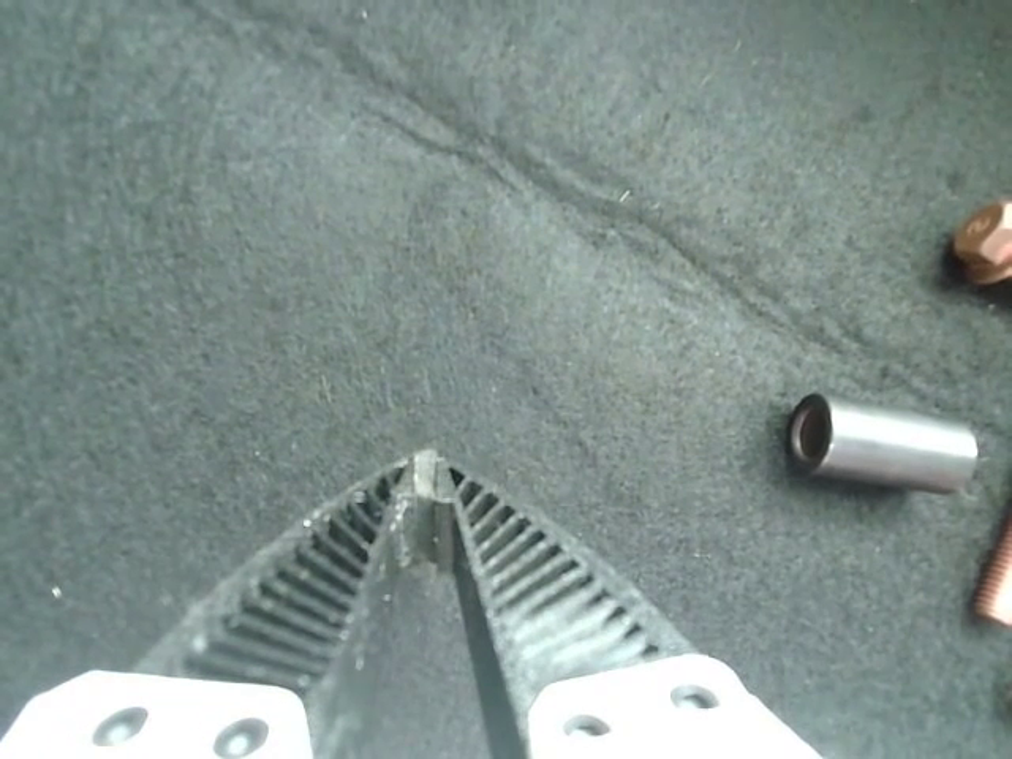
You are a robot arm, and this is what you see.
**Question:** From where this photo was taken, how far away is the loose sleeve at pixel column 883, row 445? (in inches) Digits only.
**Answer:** 5.8

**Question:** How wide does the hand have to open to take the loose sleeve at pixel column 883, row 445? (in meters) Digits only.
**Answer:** 0.016

